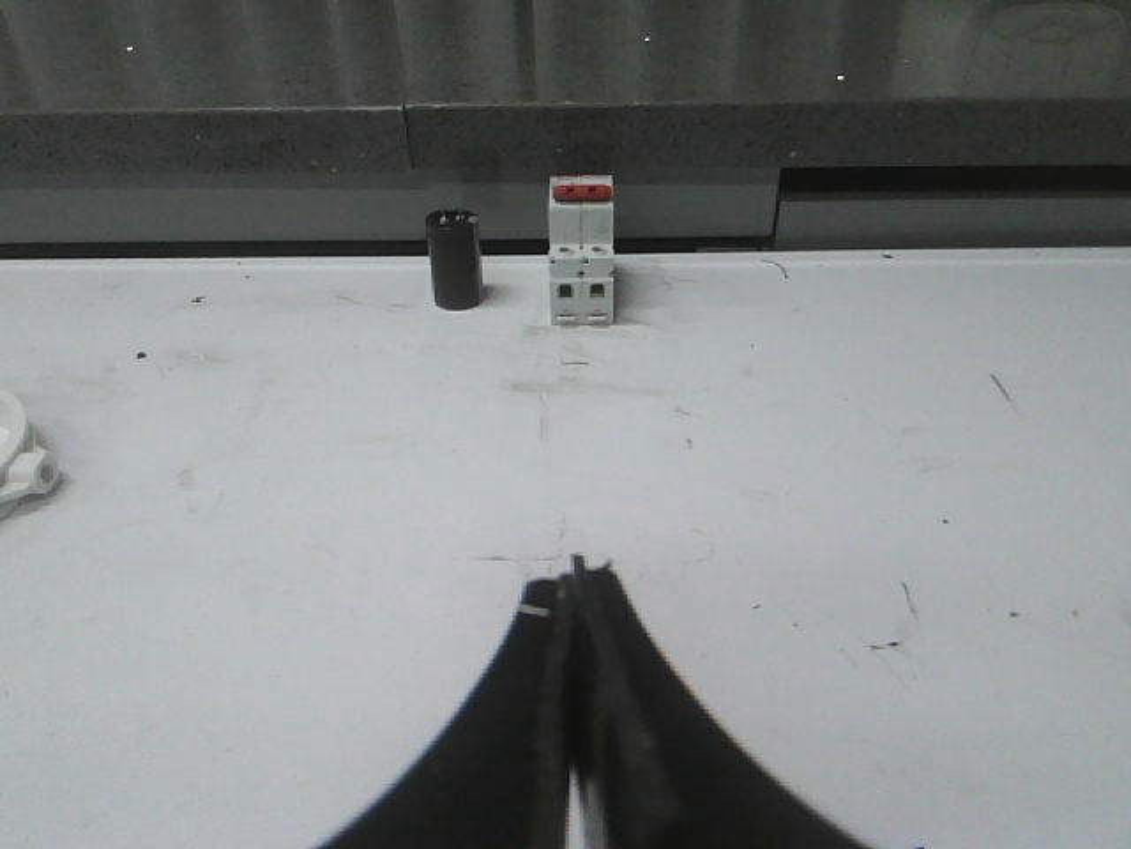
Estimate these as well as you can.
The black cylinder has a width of 2.7 centimeters.
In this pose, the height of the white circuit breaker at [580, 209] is 7.4 centimeters.
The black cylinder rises 5.1 centimeters from the work surface.
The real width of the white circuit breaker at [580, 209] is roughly 3.4 centimeters.
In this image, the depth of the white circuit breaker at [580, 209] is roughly 46.4 centimeters.
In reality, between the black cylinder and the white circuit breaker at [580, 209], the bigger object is the white circuit breaker.
